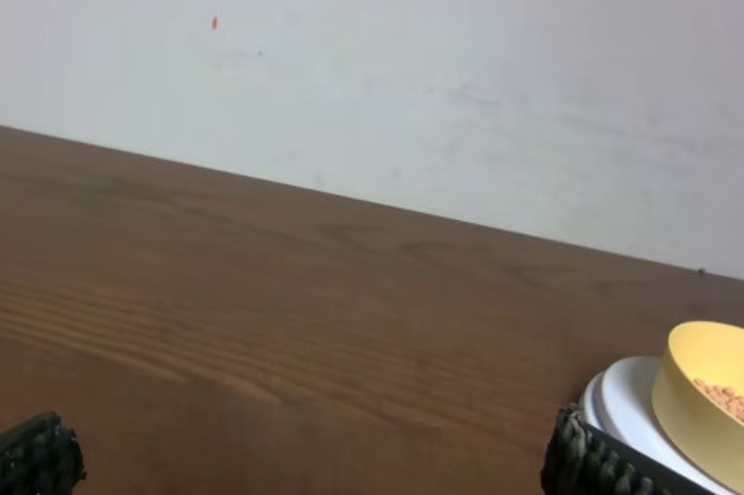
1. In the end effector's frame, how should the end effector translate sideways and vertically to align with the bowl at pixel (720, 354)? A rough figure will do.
267 mm to the right / 119 mm down
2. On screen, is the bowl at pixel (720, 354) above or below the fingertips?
above
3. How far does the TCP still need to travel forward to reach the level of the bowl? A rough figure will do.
198 mm
